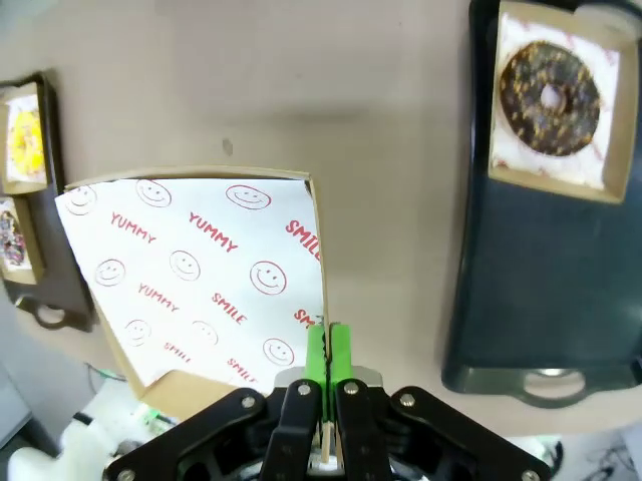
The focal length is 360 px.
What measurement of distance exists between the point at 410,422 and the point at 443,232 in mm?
252

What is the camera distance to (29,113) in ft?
1.116

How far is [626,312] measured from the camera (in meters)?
0.298

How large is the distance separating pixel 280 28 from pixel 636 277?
43.7cm

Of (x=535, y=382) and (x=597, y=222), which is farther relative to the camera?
(x=535, y=382)

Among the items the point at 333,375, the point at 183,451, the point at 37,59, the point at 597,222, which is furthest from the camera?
the point at 37,59

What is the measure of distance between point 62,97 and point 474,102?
0.479 metres

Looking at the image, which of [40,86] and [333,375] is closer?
[333,375]

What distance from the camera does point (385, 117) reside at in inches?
11.75

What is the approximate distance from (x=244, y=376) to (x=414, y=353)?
240 mm

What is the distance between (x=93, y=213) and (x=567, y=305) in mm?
404

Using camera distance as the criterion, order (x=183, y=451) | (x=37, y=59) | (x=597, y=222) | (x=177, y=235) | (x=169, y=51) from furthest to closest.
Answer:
(x=37, y=59)
(x=169, y=51)
(x=597, y=222)
(x=177, y=235)
(x=183, y=451)

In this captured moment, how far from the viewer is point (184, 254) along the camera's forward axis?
155 millimetres

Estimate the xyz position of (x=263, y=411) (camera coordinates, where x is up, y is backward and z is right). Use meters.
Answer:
(-0.049, -0.102, -0.018)

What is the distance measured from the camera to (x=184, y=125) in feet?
1.121

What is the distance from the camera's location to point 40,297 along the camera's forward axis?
513mm

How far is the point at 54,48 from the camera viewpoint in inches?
13.32

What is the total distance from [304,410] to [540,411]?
423mm

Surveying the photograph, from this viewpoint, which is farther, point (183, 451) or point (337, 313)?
point (337, 313)

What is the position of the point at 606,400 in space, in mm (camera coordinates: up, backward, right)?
(-199, -344, 375)

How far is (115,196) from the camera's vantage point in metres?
0.143

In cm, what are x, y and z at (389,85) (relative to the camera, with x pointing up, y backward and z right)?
(14.0, -28.7, 5.8)

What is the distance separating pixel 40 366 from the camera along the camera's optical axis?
218.4 cm
